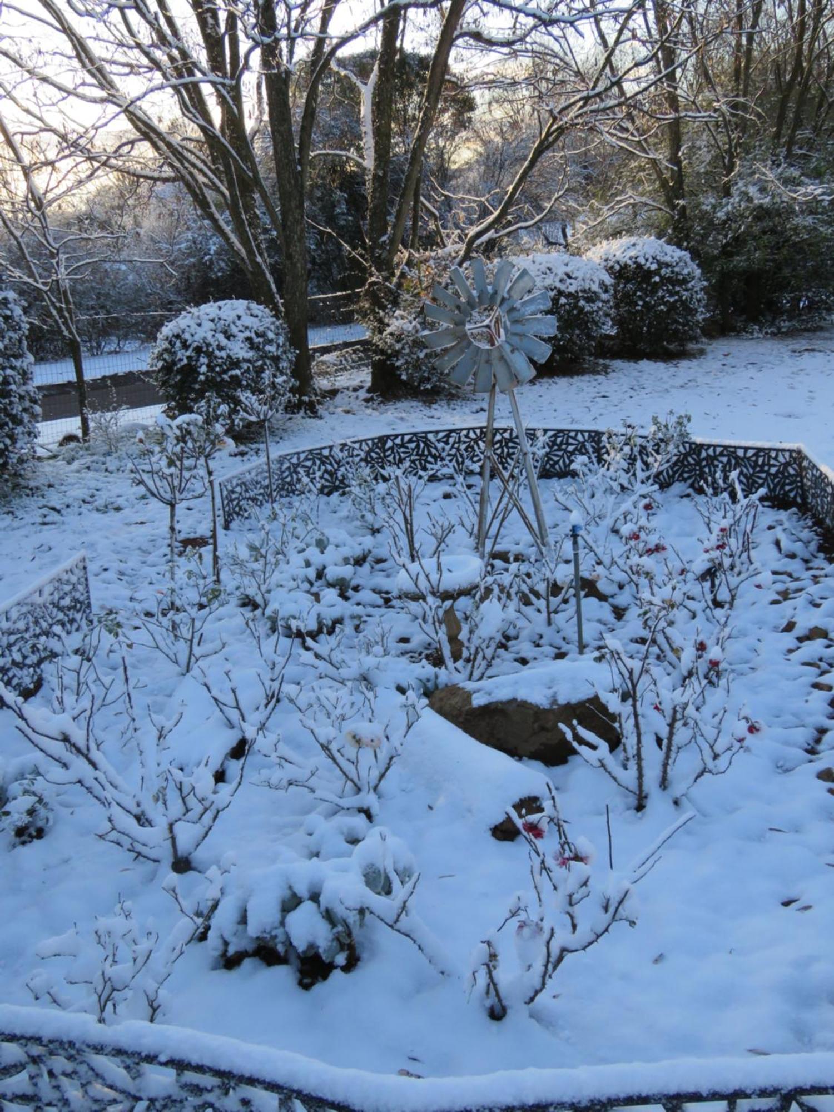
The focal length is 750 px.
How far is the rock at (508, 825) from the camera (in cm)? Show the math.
Edge pixels: (539, 797), (496, 840)
Actual size ≈ 21.8 cm
Apparent size = √((539 − 496)² + (840 − 797)²) = 61 px
Distance = focal length × actual size ÷ apparent size = 750 × 21.8 ÷ 61 = 268.0 cm
